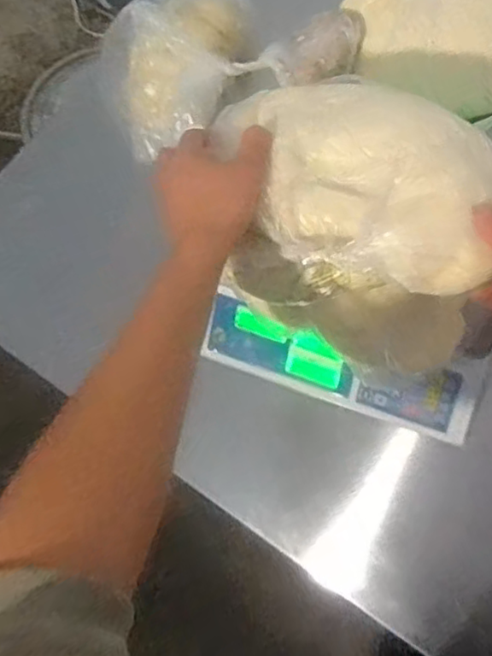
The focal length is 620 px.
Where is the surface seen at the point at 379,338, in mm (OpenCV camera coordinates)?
(129, 7, 597)

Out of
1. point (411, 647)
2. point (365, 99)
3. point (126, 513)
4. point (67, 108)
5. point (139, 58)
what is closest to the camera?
point (126, 513)

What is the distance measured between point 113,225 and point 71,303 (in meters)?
0.13

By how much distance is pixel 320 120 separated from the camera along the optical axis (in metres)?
0.55

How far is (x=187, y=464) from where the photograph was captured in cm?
93.6

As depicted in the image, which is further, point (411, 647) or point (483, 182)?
point (411, 647)

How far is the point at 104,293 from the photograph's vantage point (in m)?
1.01

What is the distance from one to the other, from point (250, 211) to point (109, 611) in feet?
0.93

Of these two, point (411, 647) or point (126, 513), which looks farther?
point (411, 647)

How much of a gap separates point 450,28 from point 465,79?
0.393ft

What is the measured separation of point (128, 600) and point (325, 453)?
23.59 inches

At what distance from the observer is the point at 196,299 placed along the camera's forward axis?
480mm

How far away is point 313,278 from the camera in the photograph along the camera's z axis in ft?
1.84

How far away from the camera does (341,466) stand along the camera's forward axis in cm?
97.2

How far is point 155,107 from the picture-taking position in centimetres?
81.0

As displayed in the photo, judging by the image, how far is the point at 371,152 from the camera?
523mm

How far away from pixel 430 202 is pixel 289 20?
0.68 meters

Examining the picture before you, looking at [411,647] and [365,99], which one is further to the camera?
[411,647]

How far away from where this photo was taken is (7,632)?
338 mm

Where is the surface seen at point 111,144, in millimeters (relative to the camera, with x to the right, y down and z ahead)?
(-208, -295, 999)

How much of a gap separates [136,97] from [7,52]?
1676 millimetres

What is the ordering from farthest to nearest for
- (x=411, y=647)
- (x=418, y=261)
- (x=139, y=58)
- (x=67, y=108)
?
(x=67, y=108) > (x=139, y=58) > (x=411, y=647) > (x=418, y=261)

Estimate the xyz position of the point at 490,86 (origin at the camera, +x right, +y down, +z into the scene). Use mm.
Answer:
(318, -316, 730)
